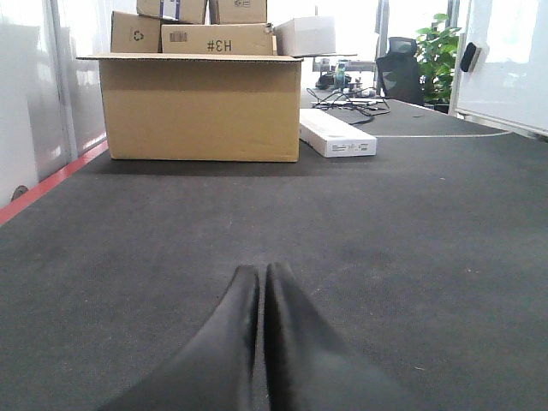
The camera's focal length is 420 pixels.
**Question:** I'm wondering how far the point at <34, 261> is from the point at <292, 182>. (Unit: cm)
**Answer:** That's roughly 48.8 centimeters.

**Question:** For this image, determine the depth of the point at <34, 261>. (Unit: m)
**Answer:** The camera is 0.538 meters from the point at <34, 261>.

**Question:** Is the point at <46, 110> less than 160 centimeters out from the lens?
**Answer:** yes

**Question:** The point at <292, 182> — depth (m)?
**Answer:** Roughly 0.866 meters.

